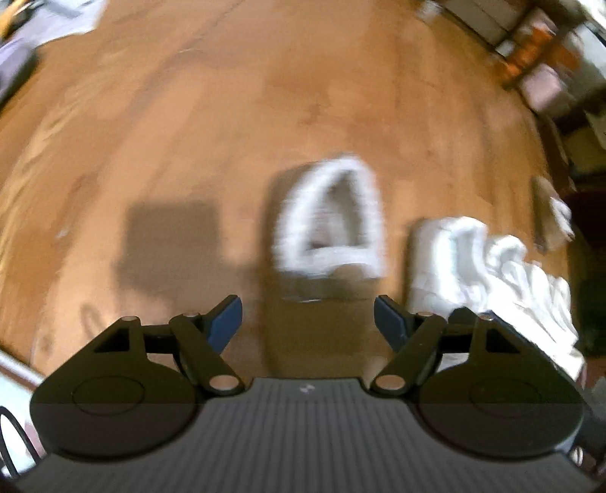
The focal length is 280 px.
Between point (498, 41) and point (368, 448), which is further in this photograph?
point (498, 41)

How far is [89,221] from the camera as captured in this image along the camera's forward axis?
0.226 metres

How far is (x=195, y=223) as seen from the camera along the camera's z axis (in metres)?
0.268

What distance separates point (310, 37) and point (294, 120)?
0.223 m

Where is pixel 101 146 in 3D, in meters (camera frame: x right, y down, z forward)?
(-0.234, -0.104, 0.247)

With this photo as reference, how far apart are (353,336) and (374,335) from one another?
28 millimetres

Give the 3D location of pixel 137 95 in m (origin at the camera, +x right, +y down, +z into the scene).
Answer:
(-0.215, -0.180, 0.278)

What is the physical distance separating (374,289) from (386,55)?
48.1 cm

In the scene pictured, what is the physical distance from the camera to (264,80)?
13.82 inches

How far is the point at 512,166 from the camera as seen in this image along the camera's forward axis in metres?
0.573

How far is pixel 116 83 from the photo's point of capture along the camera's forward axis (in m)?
0.270

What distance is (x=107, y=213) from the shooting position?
235 millimetres

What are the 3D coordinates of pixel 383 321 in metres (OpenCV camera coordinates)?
(0.034, 0.038, 0.121)

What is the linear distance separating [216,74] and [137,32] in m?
0.186

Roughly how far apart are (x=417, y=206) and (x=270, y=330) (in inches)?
10.39

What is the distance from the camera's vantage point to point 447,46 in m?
0.671

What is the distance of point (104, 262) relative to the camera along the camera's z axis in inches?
8.80

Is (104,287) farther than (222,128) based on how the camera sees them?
No

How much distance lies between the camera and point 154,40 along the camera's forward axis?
0.307 metres

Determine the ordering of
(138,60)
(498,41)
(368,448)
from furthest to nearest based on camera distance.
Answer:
(498,41) → (138,60) → (368,448)

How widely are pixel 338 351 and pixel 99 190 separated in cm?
31.0

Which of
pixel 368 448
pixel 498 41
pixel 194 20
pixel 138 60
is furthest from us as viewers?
pixel 498 41

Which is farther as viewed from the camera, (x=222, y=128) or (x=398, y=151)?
(x=398, y=151)
